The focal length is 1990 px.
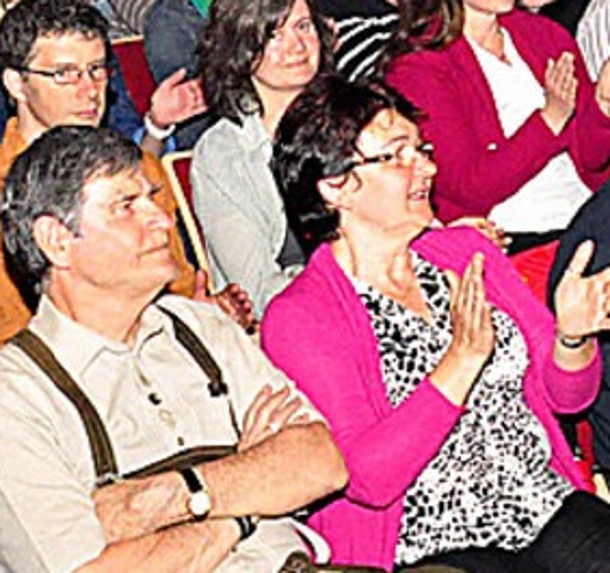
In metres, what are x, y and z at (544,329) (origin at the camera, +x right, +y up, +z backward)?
(0.37, -0.07, -3.06)

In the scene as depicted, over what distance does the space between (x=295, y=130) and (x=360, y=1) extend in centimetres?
167

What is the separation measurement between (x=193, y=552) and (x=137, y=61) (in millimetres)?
2206

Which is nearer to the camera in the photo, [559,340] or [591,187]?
[559,340]

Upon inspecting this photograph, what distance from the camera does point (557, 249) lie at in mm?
3376

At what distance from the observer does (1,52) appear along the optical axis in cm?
374

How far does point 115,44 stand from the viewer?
4678 millimetres

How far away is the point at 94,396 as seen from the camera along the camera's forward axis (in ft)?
8.81

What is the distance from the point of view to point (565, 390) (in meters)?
3.00

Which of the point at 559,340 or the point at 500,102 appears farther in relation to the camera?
the point at 500,102

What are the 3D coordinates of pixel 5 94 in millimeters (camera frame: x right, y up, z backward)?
(-635, 408, -4219)

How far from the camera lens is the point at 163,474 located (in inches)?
104

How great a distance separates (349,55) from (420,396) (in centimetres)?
170

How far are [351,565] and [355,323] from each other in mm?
364

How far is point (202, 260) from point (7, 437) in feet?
4.19

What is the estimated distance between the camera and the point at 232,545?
2.64 metres

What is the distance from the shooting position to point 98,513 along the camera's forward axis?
2.59 meters

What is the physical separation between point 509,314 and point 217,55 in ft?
3.35

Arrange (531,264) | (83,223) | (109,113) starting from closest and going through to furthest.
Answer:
(83,223) → (531,264) → (109,113)

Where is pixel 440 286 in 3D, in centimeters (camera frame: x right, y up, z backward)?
(21, 0, -306)

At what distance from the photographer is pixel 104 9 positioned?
542cm

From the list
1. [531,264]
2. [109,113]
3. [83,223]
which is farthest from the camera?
[109,113]

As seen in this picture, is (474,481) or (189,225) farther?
(189,225)
